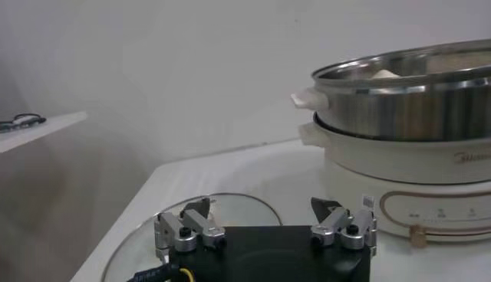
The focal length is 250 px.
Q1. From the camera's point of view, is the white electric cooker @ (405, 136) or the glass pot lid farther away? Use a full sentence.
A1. Comparing the glass pot lid with the white electric cooker @ (405, 136), the object at greater depth is the glass pot lid.

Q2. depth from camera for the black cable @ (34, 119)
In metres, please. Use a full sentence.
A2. From the viewpoint of this photo, the black cable @ (34, 119) is 0.554 m away.

